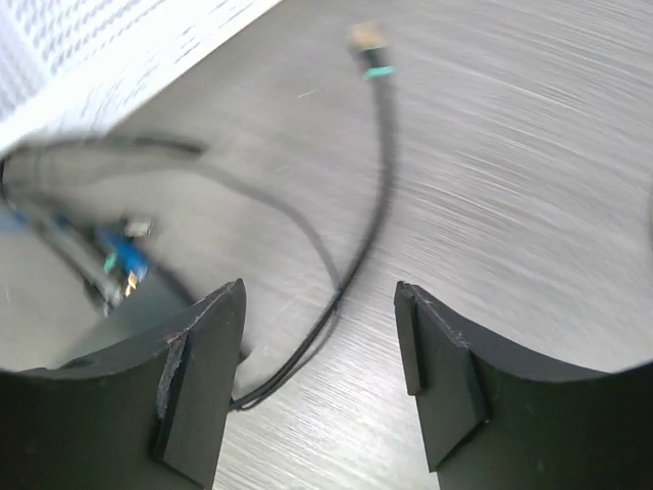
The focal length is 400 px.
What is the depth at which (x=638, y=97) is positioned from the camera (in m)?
0.294

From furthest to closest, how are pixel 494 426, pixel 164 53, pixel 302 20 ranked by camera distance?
pixel 302 20 → pixel 164 53 → pixel 494 426

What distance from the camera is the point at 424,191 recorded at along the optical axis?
311 millimetres

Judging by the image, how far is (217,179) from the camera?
1.089ft

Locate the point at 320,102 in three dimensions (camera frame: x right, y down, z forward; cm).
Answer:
(-0.6, -11.5, 32.4)

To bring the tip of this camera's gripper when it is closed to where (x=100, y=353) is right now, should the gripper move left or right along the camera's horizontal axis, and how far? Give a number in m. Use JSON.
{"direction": "left", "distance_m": 0.044}

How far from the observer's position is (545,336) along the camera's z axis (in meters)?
0.295

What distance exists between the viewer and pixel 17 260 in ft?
1.154

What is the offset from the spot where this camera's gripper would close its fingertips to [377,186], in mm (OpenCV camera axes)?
(41, -64, 166)

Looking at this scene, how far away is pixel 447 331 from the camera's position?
9.6 centimetres

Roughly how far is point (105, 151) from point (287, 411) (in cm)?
27.0

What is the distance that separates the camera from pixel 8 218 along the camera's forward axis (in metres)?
0.354

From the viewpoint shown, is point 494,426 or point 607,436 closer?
point 607,436

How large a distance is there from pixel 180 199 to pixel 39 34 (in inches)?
7.88

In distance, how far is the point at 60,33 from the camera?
0.350 m

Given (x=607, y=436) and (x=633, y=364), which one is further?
(x=633, y=364)

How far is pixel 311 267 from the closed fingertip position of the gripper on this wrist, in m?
0.170

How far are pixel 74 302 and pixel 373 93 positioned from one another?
30.9cm

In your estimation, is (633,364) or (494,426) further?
(633,364)

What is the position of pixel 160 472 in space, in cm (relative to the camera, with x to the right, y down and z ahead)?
(-3.4, 4.7, 8.1)

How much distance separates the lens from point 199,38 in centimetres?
29.8

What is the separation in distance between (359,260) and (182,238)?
5.88 inches

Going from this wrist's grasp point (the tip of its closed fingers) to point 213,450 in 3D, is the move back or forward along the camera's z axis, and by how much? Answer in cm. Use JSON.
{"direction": "back", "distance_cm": 3.6}

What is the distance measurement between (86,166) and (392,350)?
0.998 ft

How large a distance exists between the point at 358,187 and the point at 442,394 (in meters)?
0.235

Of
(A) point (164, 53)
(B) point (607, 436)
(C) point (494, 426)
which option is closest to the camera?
(B) point (607, 436)

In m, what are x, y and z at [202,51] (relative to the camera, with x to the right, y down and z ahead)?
(-0.101, -0.156, 0.320)
